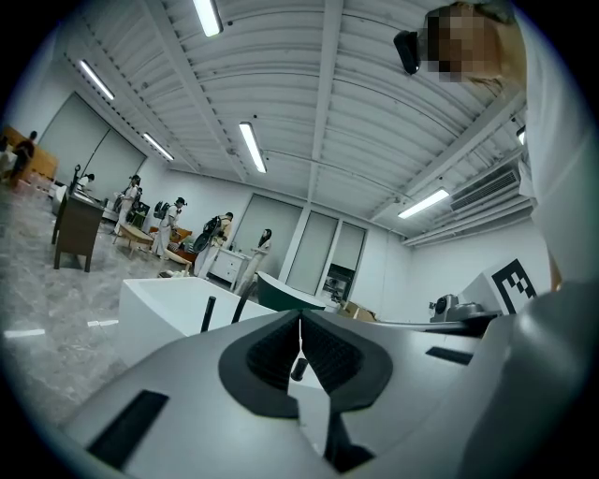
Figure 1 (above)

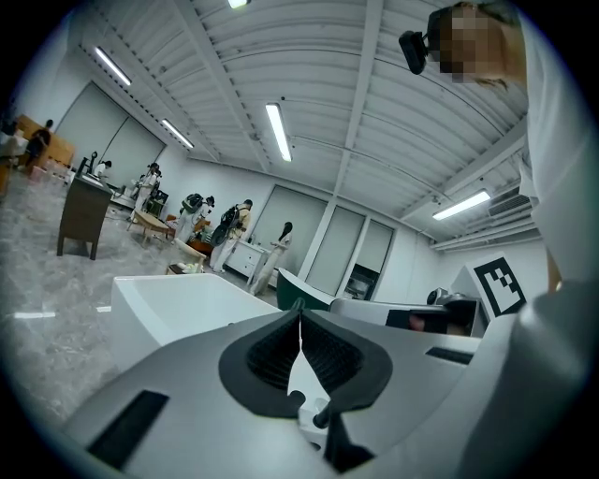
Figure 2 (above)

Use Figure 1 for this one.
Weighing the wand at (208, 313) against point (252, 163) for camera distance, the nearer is the wand at (208, 313).
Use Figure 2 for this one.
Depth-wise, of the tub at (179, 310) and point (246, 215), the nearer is the tub at (179, 310).
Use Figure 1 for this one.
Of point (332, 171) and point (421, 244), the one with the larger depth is point (421, 244).
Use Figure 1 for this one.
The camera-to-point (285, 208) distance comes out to 3.89 m.
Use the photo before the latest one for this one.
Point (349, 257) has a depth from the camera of 3.60 m.
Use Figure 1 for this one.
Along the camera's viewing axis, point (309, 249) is 3.61 m out.
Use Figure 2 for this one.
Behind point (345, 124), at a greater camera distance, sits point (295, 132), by 0.50 m.
